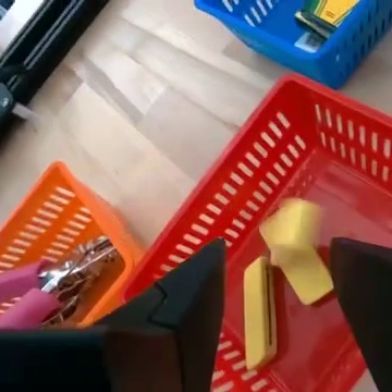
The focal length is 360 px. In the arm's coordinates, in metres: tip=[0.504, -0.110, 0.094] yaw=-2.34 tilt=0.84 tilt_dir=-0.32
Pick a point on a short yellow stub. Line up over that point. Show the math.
Short yellow stub: pixel (294, 242)
Spot straight below the gripper: (348, 287)
Error right in the image: about -0.022 m
Error up in the image: about 0.023 m
Image right, in the arm's axes = (cos(yaw), sin(yaw)) = (cos(-2.34), sin(-2.34)) = (-0.696, -0.718)
Image up, in the arm's axes = (-sin(yaw), cos(yaw)) = (0.718, -0.696)
Move = error right * image right + error up * image up = -0.022 * (-0.696, -0.718) + 0.023 * (0.718, -0.696) = (0.032, 0.000) m
New position = tip + move = (0.504, -0.110) + (0.032, 0.000) = (0.536, -0.110) m
Distance to move = sqrt(0.032^2 + 0.000^2) = 0.032 m
Lined up before the move (within 0.02 m)? 0.032 >= 0.02, so no
